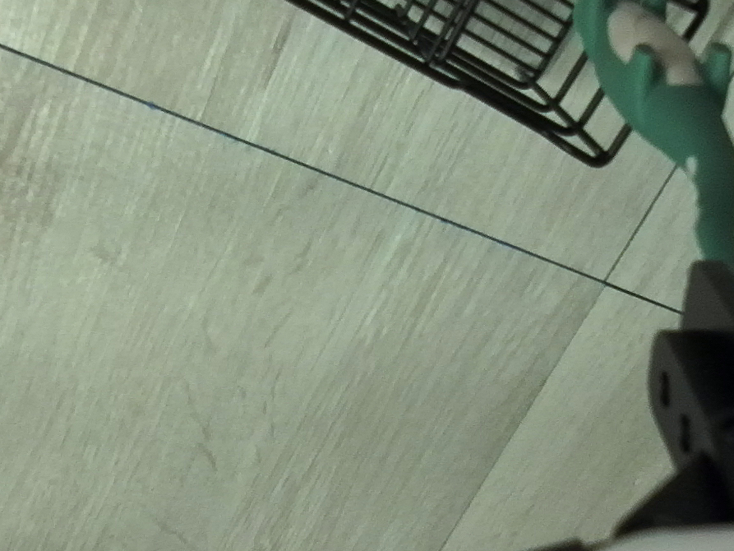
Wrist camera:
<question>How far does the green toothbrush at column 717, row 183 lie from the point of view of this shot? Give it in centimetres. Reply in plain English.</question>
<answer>It's about 18.3 centimeters away.</answer>
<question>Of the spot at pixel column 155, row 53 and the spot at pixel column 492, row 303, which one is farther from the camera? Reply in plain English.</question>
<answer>the spot at pixel column 492, row 303</answer>
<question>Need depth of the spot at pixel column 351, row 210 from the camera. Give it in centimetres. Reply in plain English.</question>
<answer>38.9 centimeters.</answer>
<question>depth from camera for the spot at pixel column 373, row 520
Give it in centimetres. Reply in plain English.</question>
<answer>The camera is 47.4 centimeters from the spot at pixel column 373, row 520.</answer>
